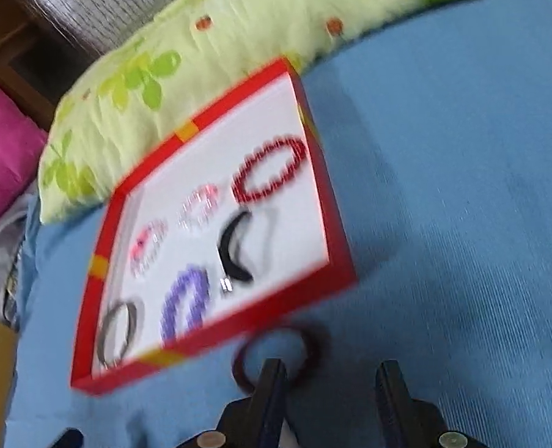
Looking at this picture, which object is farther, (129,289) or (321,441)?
(129,289)

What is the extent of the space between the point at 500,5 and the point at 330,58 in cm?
18.3

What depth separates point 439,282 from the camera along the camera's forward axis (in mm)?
166

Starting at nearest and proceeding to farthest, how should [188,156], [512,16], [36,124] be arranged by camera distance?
[512,16]
[188,156]
[36,124]

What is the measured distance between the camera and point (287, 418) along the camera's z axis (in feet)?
0.57

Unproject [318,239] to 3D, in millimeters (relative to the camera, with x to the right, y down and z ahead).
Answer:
(25, 10, 225)

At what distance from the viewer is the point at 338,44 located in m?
0.35

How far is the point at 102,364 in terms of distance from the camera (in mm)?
299

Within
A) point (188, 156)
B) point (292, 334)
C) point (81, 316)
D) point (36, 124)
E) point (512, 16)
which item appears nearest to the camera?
point (292, 334)

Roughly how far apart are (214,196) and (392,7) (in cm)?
24.8

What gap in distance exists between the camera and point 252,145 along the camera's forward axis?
332mm

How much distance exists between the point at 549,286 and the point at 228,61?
1.178ft

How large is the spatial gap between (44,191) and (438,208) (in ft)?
1.89

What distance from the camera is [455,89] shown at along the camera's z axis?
23.7cm

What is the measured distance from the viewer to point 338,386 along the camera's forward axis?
0.547 feet

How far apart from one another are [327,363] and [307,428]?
0.04 m

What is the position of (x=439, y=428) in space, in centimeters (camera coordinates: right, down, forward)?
(4.0, 5.0, 7.6)

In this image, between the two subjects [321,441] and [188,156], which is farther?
[188,156]

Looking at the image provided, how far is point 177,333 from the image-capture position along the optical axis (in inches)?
10.05

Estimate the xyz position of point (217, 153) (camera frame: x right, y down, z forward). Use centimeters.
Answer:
(-5.8, -7.0, 36.6)

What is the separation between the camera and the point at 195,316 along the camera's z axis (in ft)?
0.82

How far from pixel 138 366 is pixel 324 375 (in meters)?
0.14
